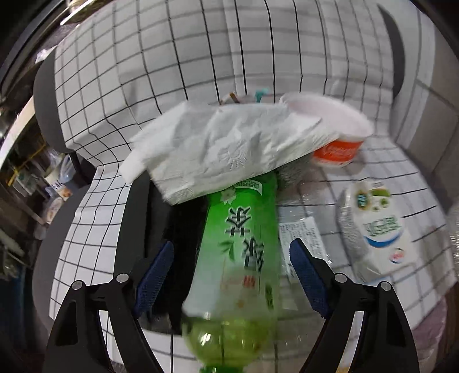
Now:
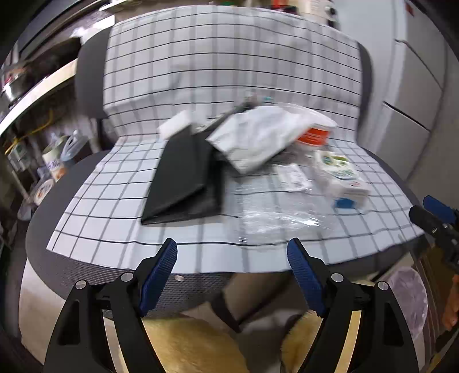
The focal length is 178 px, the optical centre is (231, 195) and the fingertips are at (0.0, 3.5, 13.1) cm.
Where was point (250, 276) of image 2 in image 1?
out of view
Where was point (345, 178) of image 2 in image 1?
[385, 240]
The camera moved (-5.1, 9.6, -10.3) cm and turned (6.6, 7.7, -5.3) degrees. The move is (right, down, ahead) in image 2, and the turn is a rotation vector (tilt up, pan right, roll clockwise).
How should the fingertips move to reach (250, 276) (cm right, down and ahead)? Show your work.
Same point in image 1: out of view, so can't triangulate
Depth ≈ 15.8 cm
Right of the camera ≈ 1.8 cm
Down from the camera ≈ 7.8 cm
Offset = (right, down, depth) − fingertips = (1.8, 7.8, 15.8) − (0.0, 3.5, 13.1) = (1.8, 4.3, 2.7) cm
If I closed now, would that point be between the fingertips? no
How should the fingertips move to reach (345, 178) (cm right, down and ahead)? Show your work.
Same point in image 1: (385, 240)
Lens distortion: too large to triangulate
Depth ≈ 22.6 cm
Right of the camera ≈ 17.1 cm
Down from the camera ≈ -2.6 cm
Offset = (right, down, depth) − fingertips = (17.1, -2.6, 22.6) − (0.0, 3.5, 13.1) = (17.1, -6.1, 9.5) cm
If I closed now, would that point be between the fingertips? no
